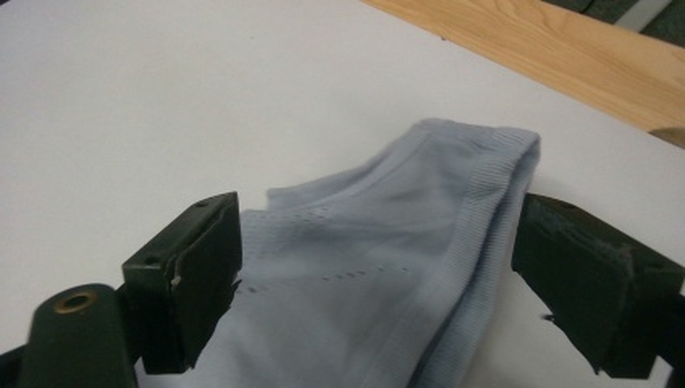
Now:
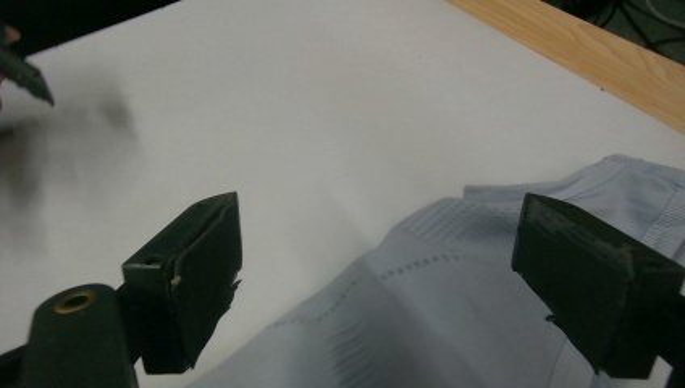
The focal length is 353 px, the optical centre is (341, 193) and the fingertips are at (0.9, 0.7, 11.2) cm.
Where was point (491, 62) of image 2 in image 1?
[330, 28]
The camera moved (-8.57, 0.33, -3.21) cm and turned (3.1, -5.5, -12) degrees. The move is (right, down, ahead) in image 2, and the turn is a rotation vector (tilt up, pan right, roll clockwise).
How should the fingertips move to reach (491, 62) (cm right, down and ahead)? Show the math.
Match in image 1: (330, 28)
Lens distortion: small
Corrected for the turn = (330, 28) rotated by (-3.1, 5.5, 12) degrees = (396, 54)
Disparity in x = 396 - 491 = -95 px
Pixels from centre = 396 - 341 = 55 px
Depth = (focal length · move right - pixels from centre · move ahead) / disparity = (353 · (-8.57) - 55 · (-3.21)) / (-95) = (-3025.21 - (-176.55)) / (-95) = -2848.66 / (-95) = 30.0 cm
Right of the camera ≈ 12.9 cm
Down from the camera ≈ -11.3 cm
From the fingertips = (right, down, depth) - fingertips = (12.9, -11.3, 30.0) - (0.9, 0.7, 11.2) = (12.0, -12.0, 18.8) cm
Between the fingers? no
